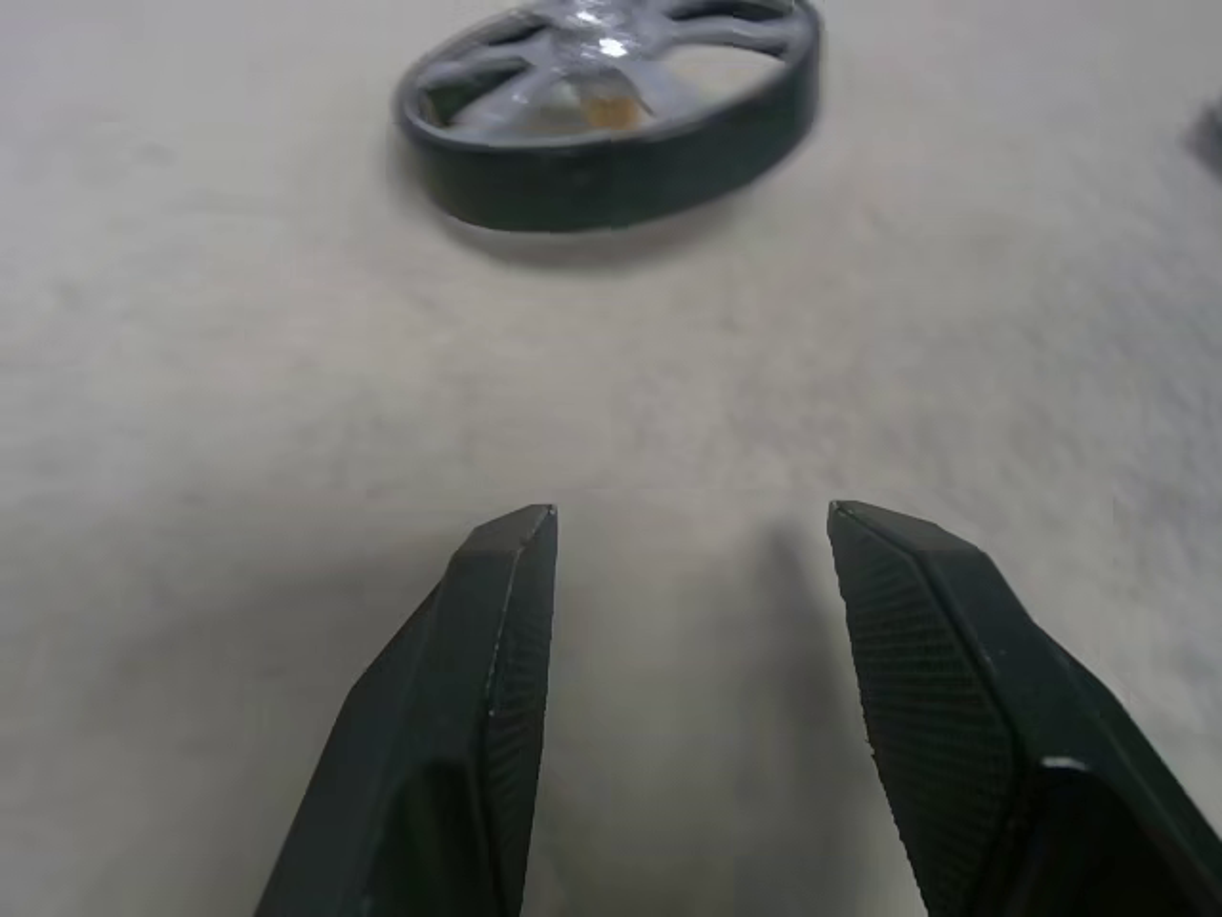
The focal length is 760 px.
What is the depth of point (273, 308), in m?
0.151
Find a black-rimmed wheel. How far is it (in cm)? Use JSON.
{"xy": [655, 151], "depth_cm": 13.2}
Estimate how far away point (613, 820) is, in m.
0.091
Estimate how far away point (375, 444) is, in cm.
12.9
